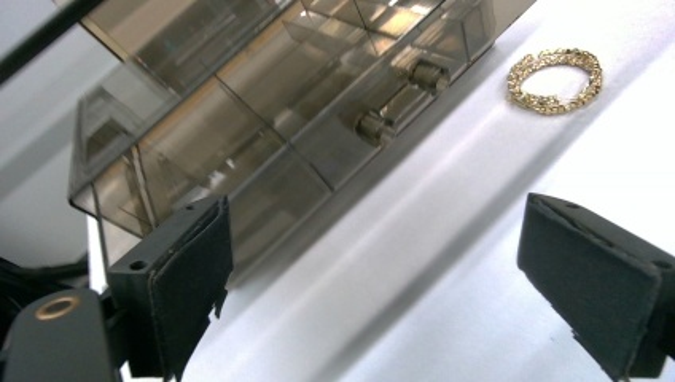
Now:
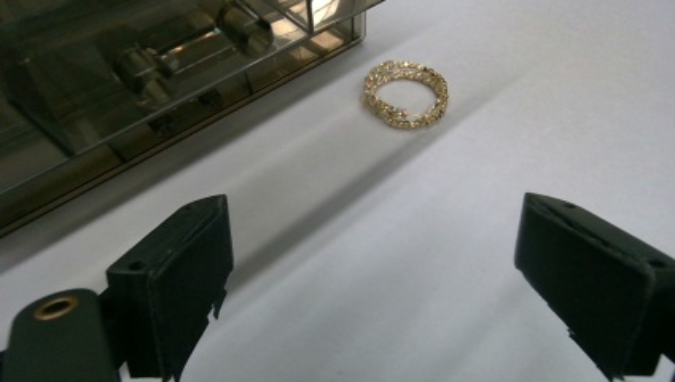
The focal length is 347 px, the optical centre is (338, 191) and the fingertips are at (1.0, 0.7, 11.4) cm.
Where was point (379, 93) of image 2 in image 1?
[524, 88]
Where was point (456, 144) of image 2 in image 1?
[623, 114]
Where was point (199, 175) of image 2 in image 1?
[383, 194]
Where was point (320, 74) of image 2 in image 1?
[461, 85]
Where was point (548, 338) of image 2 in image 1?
out of view
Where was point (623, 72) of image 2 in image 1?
out of view
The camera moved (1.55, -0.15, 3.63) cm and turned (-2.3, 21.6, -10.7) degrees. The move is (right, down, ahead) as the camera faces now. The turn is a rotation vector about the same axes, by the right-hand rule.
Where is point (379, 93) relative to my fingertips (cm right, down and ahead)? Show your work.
Match in image 1: (524, 88)
Lens distortion: small, but the parallax is too slight for a reliable depth
Estimated depth ≈ 19.0 cm
Right of the camera = (x - centre x) * depth / focal length = (379 - 338) * 19.0 / 347 = 2.2 cm
Down from the camera = (y - centre y) * depth / focal length = (93 - 191) * 19.0 / 347 = -5.4 cm
Offset = (right, down, depth) - fingertips = (2.2, -5.4, 19.0) - (1.0, 0.7, 11.4) = (1.2, -6.1, 7.6) cm
Would the fingertips close on that exact spot? no
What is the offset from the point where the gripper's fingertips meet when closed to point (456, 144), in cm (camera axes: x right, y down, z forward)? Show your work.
Match in image 1: (623, 114)
Lens distortion: small
Corrected for the turn = (623, 114) rotated by (2.3, -21.6, 10.7) degrees = (459, 149)
Shift in y = 149 - 144 = 5 px, too small to triangulate
Estimated depth ≈ 16.9 cm
Right of the camera = (x - centre x) * depth / focal length = (456 - 338) * 16.9 / 347 = 5.7 cm
Down from the camera = (y - centre y) * depth / focal length = (144 - 191) * 16.9 / 347 = -2.3 cm
Offset = (right, down, depth) - fingertips = (5.7, -2.3, 16.9) - (1.0, 0.7, 11.4) = (4.7, -3.0, 5.5) cm
Would the fingertips close on that exact spot? no
